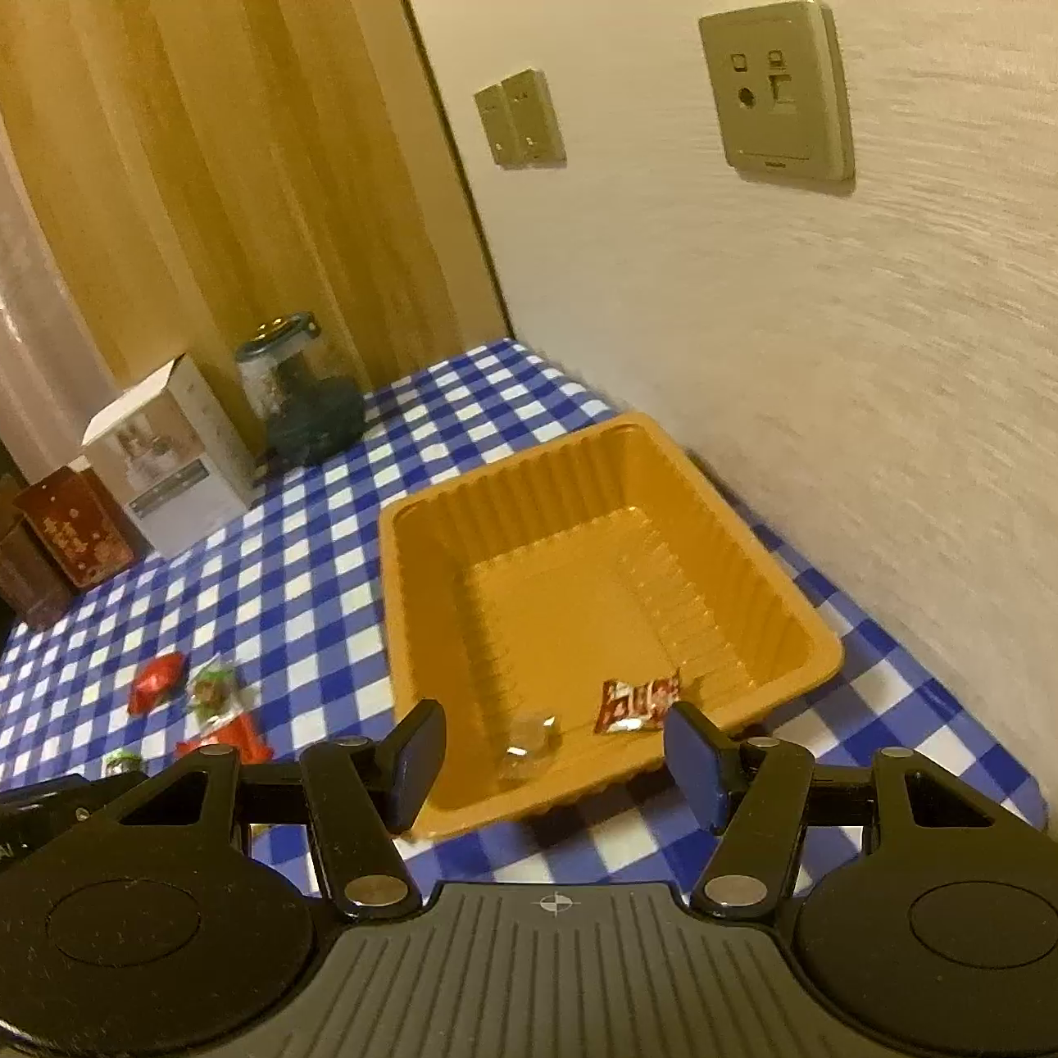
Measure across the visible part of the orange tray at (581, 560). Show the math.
Physical size ≈ 21.3 cm
Opposite edges: (393, 685), (759, 543)
Apparent size = sqrt((759 - 393)^2 + (685 - 543)^2) = 393 px
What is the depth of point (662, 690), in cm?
32.7
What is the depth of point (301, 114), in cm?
52.8
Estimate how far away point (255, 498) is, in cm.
66.9
